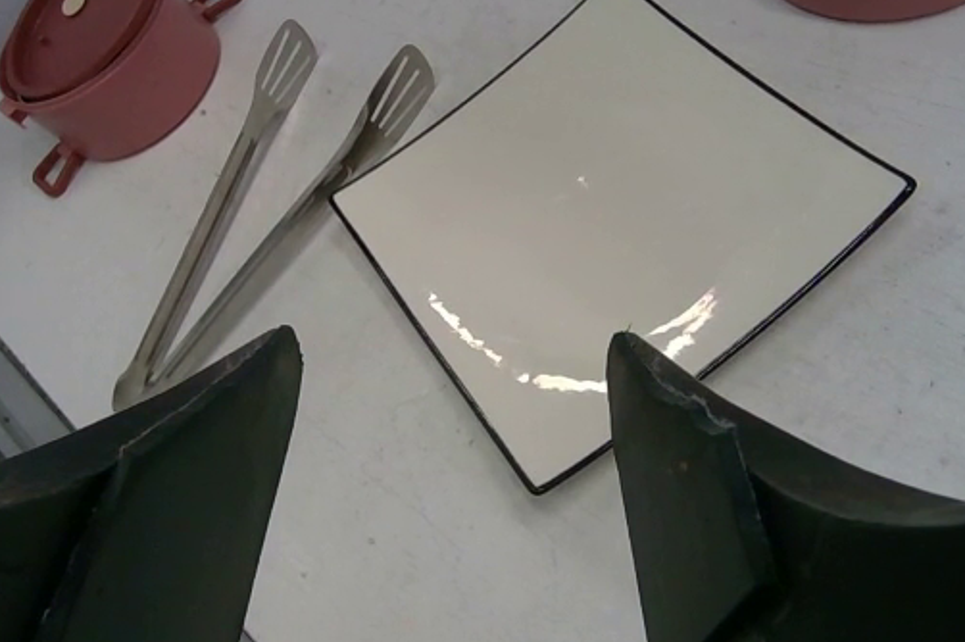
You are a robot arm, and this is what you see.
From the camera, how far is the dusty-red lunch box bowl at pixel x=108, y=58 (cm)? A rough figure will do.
~50 cm
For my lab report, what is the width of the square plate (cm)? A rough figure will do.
~21 cm
